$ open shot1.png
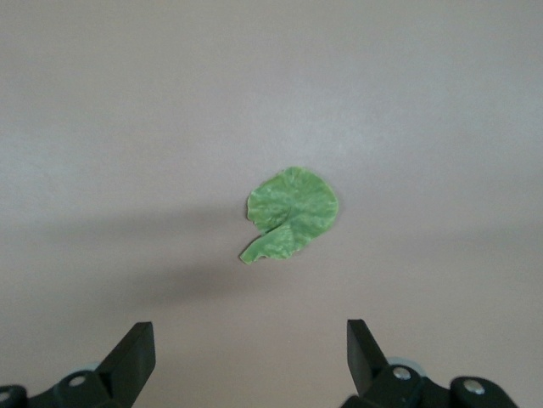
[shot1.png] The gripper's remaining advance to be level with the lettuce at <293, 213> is 26.9 centimeters.
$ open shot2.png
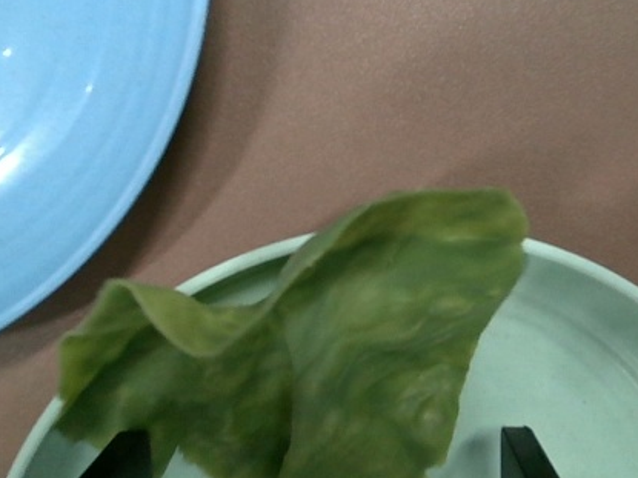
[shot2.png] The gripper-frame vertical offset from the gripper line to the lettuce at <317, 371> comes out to 3.1 centimeters up.
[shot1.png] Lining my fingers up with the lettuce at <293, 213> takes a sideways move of 3.9 centimeters to the right.
